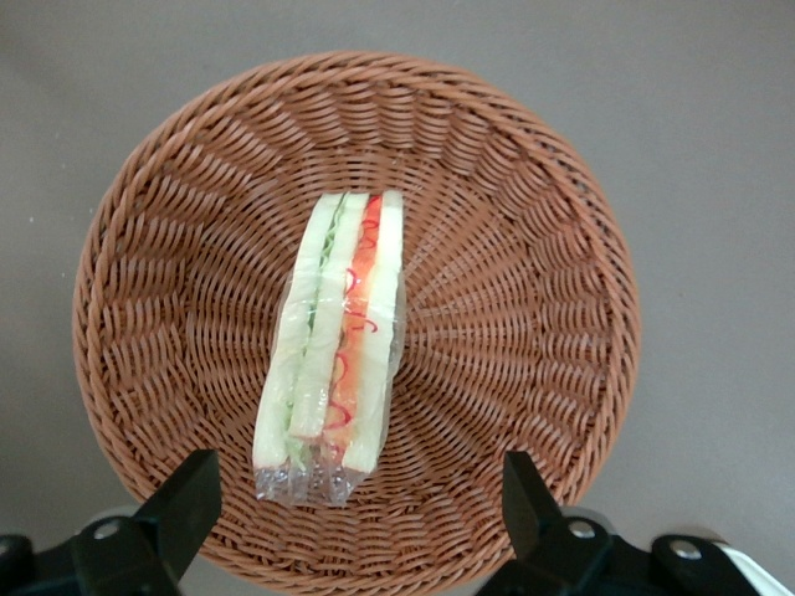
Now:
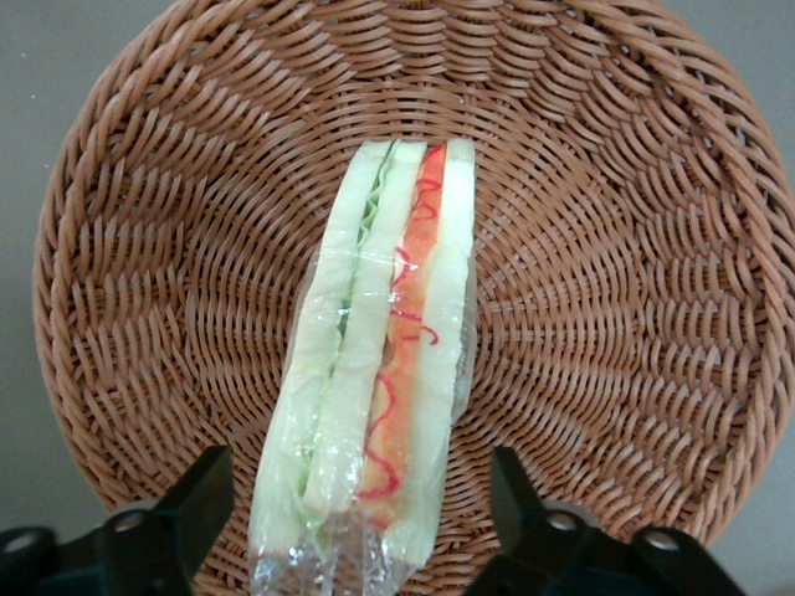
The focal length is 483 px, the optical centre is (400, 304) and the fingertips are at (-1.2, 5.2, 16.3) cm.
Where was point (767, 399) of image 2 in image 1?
[617, 367]
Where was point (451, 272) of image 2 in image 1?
[385, 283]
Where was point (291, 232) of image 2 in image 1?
[269, 263]
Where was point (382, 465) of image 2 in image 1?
[339, 408]
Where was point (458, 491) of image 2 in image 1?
[409, 462]
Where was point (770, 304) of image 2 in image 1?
[611, 299]
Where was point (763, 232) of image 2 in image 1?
[599, 249]
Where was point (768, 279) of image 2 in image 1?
[607, 281]
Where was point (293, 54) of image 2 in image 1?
[269, 134]
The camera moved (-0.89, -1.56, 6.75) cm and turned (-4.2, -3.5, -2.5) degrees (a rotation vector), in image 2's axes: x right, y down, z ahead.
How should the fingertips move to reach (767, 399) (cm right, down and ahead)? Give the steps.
In image 1: (617, 367)
Lens distortion: small
With the camera's turn undone = (617, 367) rotated by (4.2, 3.5, 2.5) degrees = (649, 343)
Disparity in x = 649 − 767 = -118 px
Pixels from centre = 649 − 400 = 249 px
Depth = (focal length × move right − pixels from centre × move ahead) ÷ disparity = (483 × (-0.89) − 249 × 6.75) ÷ (-118) = (-429.87 − 1680.75) ÷ (-118) = -2110.62 ÷ (-118) = 17.9 cm
Right of the camera = (x − centre x) × depth ÷ focal length = (767 − 400) × 17.9 ÷ 483 = 13.6 cm
Down from the camera = (y − centre y) × depth ÷ focal length = (399 − 304) × 17.9 ÷ 483 = 3.5 cm
Offset = (right, down, depth) − fingertips = (13.6, 3.5, 17.9) − (-1.2, 5.2, 16.3) = (14.8, -1.7, 1.6) cm
Between the fingers? no
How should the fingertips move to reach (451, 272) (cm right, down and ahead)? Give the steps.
In image 1: (385, 283)
Lens distortion: small
With the camera's turn undone = (385, 283) rotated by (4.2, 3.5, 2.5) degrees = (416, 247)
Disparity in x = 416 − 451 = -35 px
Pixels from centre = 416 − 400 = 16 px
Depth = (focal length × move right − pixels from centre × move ahead) ÷ disparity = (483 × (-0.89) − 16 × 6.75) ÷ (-35) = (-429.87 − 108) ÷ (-35) = -537.87 ÷ (-35) = 15.4 cm
Right of the camera = (x − centre x) × depth ÷ focal length = (451 − 400) × 15.4 ÷ 483 = 1.6 cm
Down from the camera = (y − centre y) × depth ÷ focal length = (272 − 304) × 15.4 ÷ 483 = -1.0 cm
Offset = (right, down, depth) − fingertips = (1.6, -1.0, 15.4) − (-1.2, 5.2, 16.3) = (2.8, -6.2, -0.9) cm
Between the fingers? no
